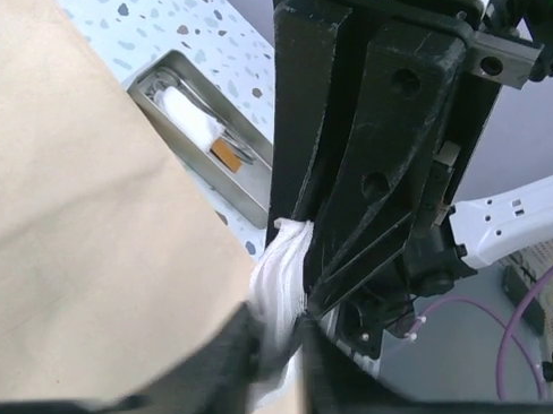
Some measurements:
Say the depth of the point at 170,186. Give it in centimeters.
42.6 cm
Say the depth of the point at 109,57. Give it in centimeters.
45.2 cm
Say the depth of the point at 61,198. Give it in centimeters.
35.5 cm
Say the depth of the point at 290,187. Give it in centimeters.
15.1 cm
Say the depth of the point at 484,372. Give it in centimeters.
67.3 cm
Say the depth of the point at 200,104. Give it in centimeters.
49.3 cm
